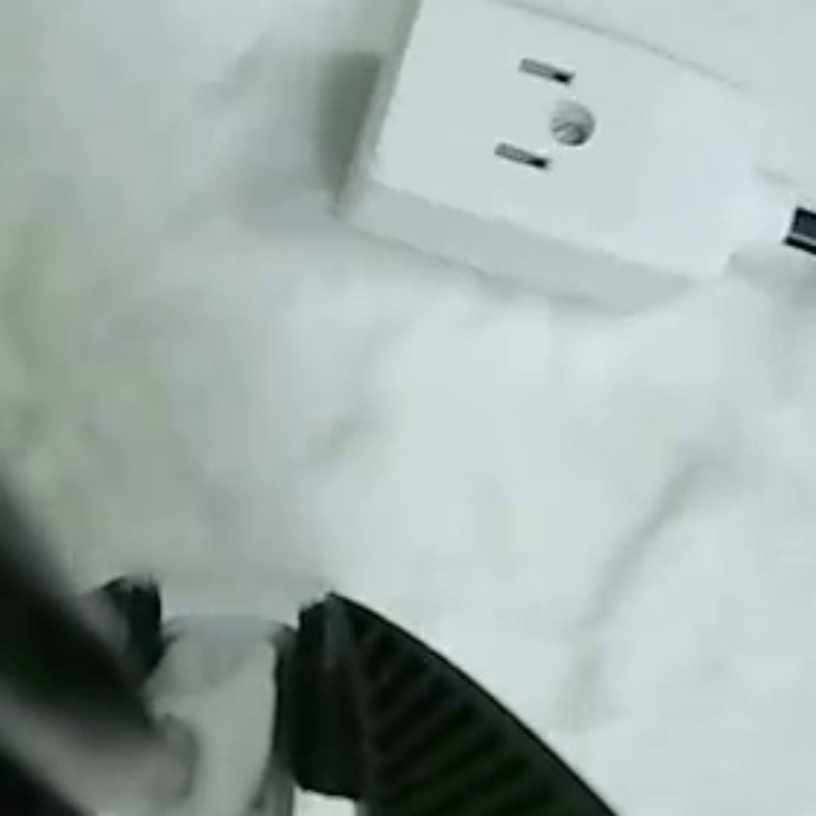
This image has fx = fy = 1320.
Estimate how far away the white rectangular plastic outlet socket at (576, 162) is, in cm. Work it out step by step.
True size: about 6.0 cm
Edge pixels: (374, 95), (782, 231)
Size in pixels = sqrt((782 - 374)^2 + (231 - 95)^2) = 430 px
Depth = focal length * true size / size in pixels = 1320 * 6.0 / 430 = 18.4 cm
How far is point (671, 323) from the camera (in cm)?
19.2
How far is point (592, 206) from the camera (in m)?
0.174
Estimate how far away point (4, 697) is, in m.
0.108
